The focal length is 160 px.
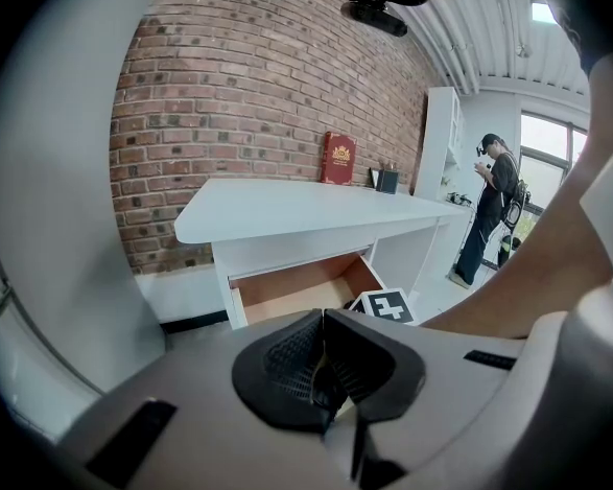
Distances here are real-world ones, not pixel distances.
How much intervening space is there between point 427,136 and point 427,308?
1607mm

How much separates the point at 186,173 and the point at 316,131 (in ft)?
2.087

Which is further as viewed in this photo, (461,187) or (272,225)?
(461,187)

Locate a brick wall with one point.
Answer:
(233,84)

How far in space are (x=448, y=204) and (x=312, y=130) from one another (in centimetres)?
139.3

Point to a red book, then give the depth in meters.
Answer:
(339,160), 0.772 meters

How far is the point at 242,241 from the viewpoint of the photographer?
19.1 centimetres

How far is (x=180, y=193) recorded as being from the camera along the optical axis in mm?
526

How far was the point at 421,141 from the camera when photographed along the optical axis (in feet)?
4.075

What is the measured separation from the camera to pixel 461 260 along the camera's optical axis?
116.4 cm

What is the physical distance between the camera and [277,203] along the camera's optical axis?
0.224 metres

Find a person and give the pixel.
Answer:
(493, 211)

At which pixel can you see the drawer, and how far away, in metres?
(295, 294), 0.357 metres

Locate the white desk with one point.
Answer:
[295, 205]

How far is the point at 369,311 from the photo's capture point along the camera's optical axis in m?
0.181

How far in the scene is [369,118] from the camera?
0.813m

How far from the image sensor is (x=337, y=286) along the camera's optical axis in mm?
404

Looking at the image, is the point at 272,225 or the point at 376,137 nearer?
the point at 272,225

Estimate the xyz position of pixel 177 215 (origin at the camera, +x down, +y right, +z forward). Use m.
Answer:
(-0.111, -0.534, 0.553)

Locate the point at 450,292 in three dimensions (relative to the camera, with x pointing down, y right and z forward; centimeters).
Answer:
(44.6, 126.9, 107.5)

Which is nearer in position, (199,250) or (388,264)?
(199,250)

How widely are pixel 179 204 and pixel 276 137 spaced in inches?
19.73
